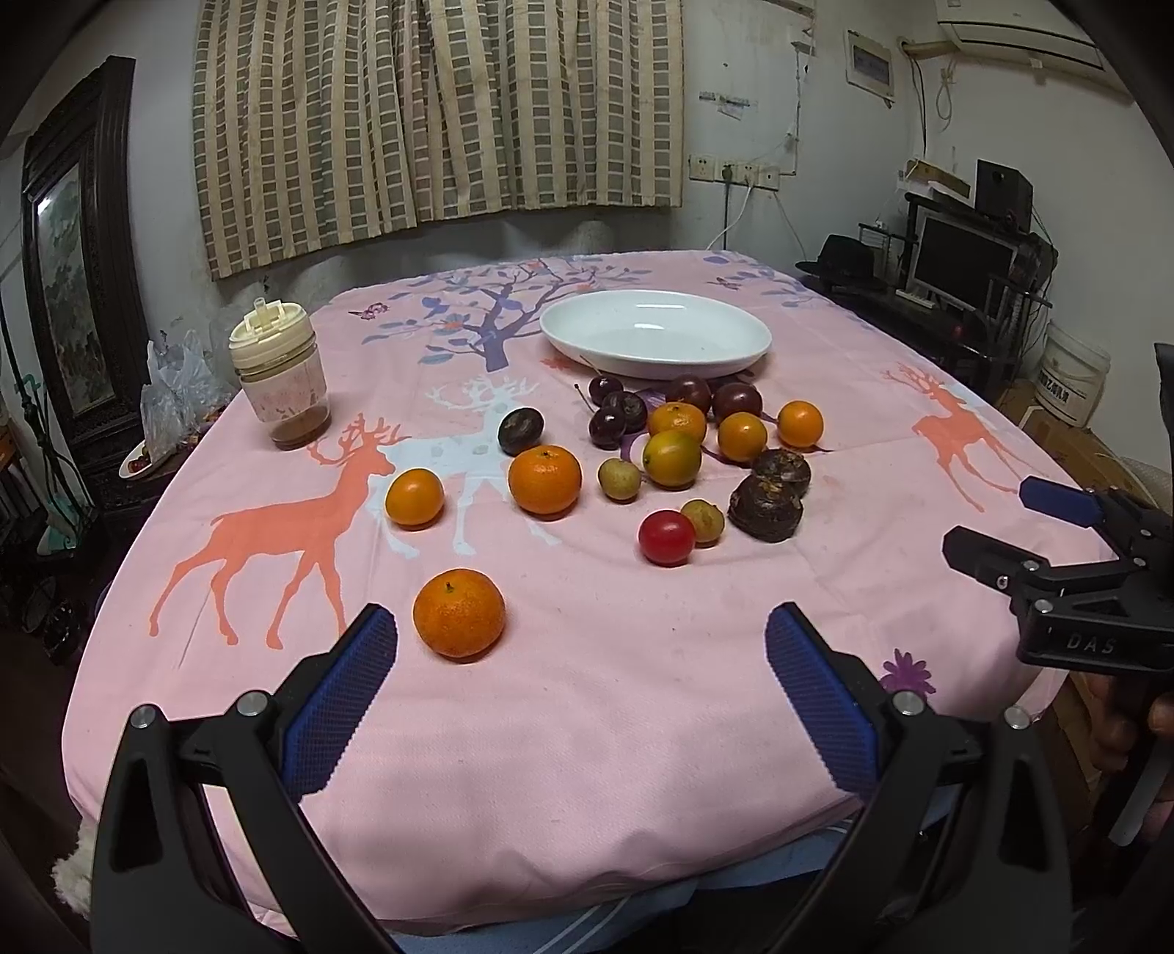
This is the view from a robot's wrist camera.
(1) If the robot picked up the cream lid at [271, 328], would it need to carry it left or right to reach the dark round fruit at [521, 430]?
Solution: right
(2) Is the width of the yellow-green citrus at [671, 458] too great for fingers that open to 8.1 cm?
Solution: No
(3) From the bigger mandarin at [546, 478], which vertical direction in the image leads to the white dish at [654, 331]? Say up or down.
Solution: up
(4) On screen, must the lone orange mandarin at [458, 613] move down or up to reach the white dish at [654, 331]?
Solution: up
(5) In terms of the image's left and right, which way does the white dish at [654, 331] go to reach the cream lid at [271, 328]?
Solution: left
